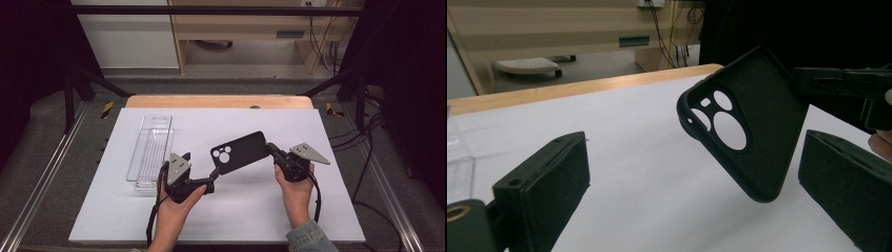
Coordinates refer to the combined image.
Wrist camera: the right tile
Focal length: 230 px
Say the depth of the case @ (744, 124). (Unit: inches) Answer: 6.7in
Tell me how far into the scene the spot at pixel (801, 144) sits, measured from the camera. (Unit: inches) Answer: 14.2in
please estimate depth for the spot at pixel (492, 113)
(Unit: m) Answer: 0.351m
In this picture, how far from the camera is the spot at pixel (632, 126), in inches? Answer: 14.2in
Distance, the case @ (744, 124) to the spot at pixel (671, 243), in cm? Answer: 13.4cm
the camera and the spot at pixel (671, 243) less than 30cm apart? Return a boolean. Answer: true
